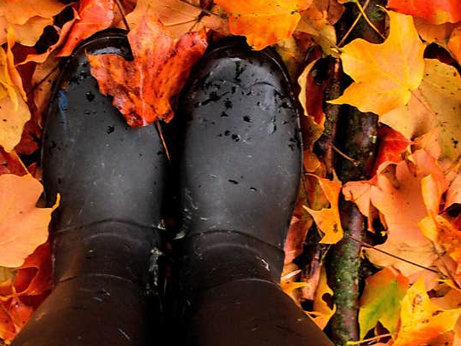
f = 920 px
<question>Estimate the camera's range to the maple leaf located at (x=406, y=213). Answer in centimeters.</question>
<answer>Roughly 83.1 centimeters</answer>
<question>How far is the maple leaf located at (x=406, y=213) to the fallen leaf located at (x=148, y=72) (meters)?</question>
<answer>Roughly 0.262 meters</answer>
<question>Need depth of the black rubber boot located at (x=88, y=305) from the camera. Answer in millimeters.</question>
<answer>Roughly 690 millimeters</answer>
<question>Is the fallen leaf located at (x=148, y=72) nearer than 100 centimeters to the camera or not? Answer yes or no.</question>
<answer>Yes</answer>
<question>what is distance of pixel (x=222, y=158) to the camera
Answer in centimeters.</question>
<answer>Roughly 84.2 centimeters</answer>
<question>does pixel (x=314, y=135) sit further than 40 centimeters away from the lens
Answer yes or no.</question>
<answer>Yes</answer>
